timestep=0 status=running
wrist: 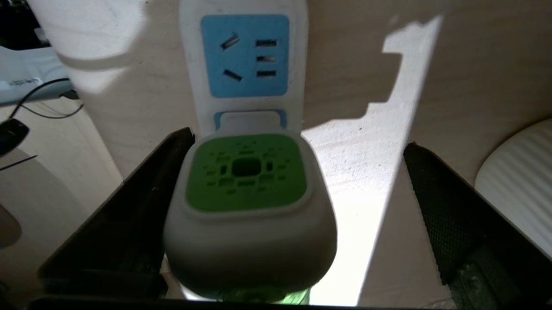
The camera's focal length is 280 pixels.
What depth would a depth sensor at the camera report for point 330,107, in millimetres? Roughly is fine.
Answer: 169
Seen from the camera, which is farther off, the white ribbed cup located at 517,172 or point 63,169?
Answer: point 63,169
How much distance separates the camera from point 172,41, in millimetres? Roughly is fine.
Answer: 139
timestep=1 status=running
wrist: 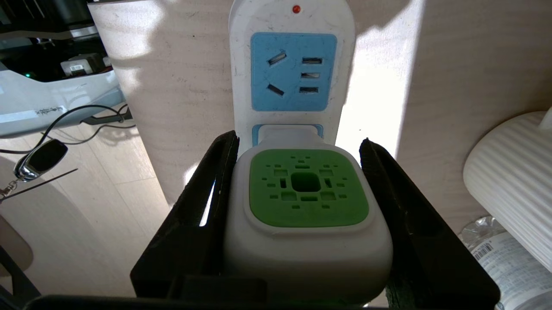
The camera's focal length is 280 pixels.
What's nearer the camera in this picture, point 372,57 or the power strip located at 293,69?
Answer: power strip located at 293,69
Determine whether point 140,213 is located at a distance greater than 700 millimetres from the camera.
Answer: Yes.
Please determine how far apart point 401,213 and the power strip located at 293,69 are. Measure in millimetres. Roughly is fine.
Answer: 74
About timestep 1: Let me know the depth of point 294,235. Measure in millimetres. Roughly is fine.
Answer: 69
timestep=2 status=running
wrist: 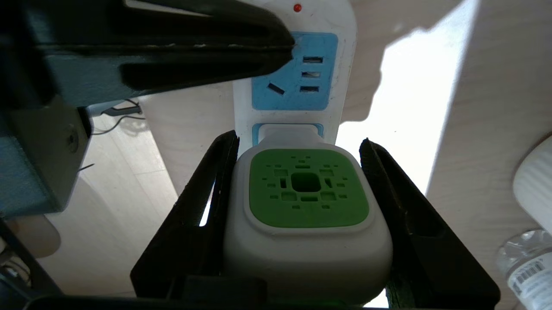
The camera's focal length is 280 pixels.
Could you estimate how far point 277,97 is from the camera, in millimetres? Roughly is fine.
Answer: 129
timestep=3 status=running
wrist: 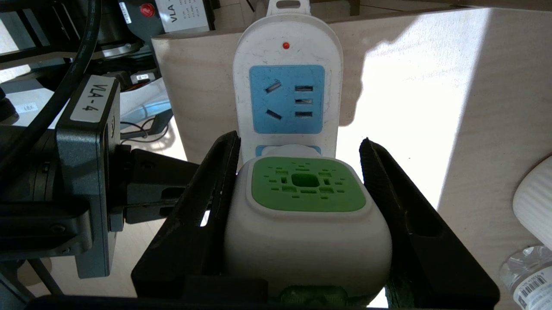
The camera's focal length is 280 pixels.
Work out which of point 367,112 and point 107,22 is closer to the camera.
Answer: point 367,112
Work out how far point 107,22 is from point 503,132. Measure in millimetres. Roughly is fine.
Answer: 784
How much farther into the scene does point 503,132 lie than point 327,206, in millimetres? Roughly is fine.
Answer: 128
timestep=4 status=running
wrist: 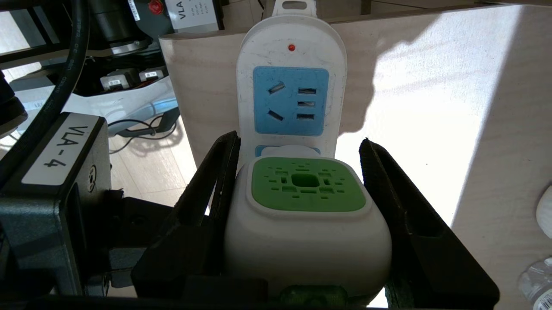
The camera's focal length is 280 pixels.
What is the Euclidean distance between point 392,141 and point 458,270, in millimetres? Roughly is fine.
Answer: 143
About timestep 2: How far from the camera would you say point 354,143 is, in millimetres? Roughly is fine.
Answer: 198
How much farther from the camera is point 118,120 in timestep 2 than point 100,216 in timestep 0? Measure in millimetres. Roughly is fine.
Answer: 976
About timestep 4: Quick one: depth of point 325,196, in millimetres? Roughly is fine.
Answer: 81
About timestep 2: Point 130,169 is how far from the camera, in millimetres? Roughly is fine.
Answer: 1194
